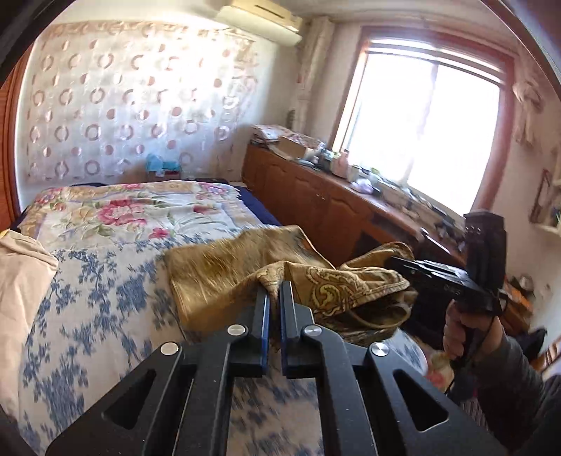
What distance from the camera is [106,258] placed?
27.3cm

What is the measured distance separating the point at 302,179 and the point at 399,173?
81.1cm

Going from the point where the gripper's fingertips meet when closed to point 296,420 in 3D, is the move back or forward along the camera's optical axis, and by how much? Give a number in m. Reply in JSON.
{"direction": "forward", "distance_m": 0.034}

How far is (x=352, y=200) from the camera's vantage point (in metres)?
1.35

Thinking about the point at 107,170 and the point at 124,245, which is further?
the point at 107,170

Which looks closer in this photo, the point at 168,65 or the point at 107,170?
the point at 168,65

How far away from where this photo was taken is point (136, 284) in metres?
0.26

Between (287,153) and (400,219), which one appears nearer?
(400,219)

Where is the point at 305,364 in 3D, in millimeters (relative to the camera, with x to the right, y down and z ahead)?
(10, 42, 62)

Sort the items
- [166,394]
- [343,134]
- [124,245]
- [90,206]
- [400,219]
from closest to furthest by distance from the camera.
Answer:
[166,394], [124,245], [90,206], [400,219], [343,134]

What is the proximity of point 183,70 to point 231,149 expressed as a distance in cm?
95.4

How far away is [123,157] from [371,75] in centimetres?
233.5

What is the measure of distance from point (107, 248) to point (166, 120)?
1.73 meters

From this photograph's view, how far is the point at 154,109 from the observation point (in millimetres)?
1400

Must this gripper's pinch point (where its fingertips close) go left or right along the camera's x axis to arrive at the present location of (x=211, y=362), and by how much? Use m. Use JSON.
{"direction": "left", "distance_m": 0.019}

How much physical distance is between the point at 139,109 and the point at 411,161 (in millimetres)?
2269

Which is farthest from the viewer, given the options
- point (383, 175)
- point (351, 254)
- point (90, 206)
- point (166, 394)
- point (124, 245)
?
point (383, 175)

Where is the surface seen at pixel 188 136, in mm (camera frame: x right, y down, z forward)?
(-786, -903, 1716)

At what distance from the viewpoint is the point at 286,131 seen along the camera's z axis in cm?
199.3

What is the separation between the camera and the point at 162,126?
153.0 centimetres

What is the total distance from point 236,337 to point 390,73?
2.18 m

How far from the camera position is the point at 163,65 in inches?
47.19

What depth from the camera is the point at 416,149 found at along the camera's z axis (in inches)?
53.59

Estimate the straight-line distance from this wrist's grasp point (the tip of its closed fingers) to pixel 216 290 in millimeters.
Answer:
169

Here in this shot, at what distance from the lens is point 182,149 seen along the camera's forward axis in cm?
174.9

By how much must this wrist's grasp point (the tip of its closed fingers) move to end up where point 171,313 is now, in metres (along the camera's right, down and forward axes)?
(-0.134, 0.066, 0.115)

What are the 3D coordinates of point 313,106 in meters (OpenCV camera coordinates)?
(0.394, -1.323, 1.919)
